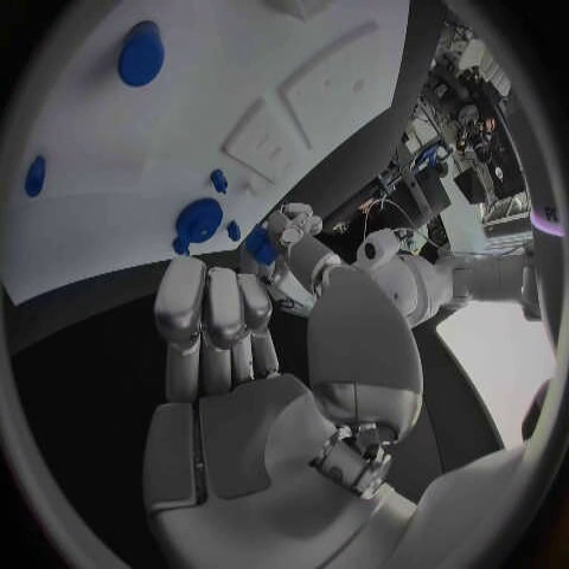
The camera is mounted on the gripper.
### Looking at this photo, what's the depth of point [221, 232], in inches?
10.1 inches

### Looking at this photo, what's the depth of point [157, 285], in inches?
10.6 inches

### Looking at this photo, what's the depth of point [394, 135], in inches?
10.7 inches

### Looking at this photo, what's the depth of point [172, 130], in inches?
3.1 inches

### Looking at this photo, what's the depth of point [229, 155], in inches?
5.4 inches

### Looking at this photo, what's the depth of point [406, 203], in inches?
38.8 inches

